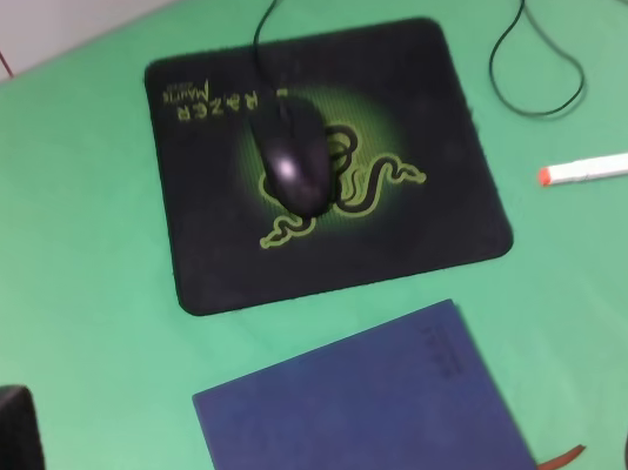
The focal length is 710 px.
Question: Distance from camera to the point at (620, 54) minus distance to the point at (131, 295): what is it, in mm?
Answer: 112

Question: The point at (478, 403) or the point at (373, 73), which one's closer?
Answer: point at (478, 403)

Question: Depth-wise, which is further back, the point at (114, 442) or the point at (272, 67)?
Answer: point at (272, 67)

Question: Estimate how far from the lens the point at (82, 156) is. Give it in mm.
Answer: 608

